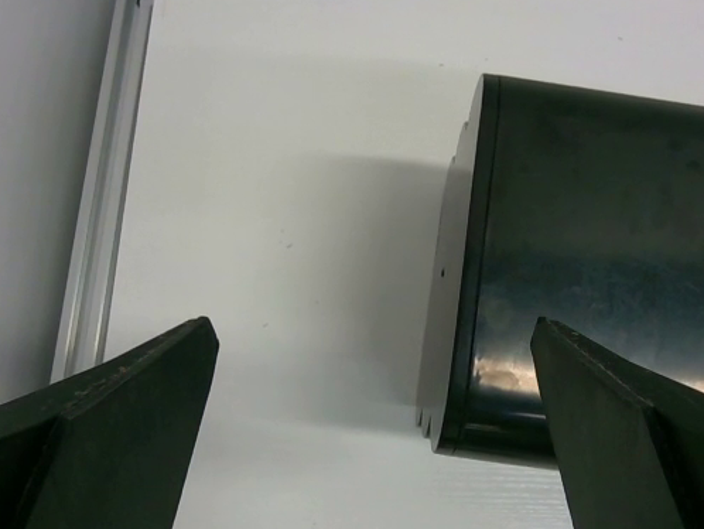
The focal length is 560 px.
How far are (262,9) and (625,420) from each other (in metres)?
0.478

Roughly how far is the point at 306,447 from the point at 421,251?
0.171 metres

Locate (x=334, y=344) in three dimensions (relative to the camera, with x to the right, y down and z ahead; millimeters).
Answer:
(-13, 61, 424)

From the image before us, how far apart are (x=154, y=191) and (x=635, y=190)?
35.5 cm

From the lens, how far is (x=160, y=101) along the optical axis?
0.469 metres

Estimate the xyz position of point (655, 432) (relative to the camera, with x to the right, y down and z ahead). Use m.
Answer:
(0.045, 0.025, 0.079)

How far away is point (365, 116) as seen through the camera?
1.501ft

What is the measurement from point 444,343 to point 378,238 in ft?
0.583

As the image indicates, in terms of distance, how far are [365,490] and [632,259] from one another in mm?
258

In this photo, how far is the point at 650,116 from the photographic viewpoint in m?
0.258

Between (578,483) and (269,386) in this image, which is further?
(269,386)

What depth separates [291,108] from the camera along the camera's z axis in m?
0.462

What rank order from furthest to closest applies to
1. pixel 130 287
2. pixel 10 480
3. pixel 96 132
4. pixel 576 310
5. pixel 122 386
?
1. pixel 96 132
2. pixel 130 287
3. pixel 576 310
4. pixel 122 386
5. pixel 10 480

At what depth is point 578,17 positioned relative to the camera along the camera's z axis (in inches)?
18.33

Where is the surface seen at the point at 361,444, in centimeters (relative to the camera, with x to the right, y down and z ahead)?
(0.7, 13.3, 40.9)

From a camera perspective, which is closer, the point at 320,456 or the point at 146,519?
the point at 146,519

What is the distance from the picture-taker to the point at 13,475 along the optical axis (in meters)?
0.076

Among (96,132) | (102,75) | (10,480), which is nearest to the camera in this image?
(10,480)

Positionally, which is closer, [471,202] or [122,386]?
[122,386]

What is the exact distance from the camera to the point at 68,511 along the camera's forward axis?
87 mm

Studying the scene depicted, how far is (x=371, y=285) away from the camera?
431mm

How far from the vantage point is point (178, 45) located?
0.478 m

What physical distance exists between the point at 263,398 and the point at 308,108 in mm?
234
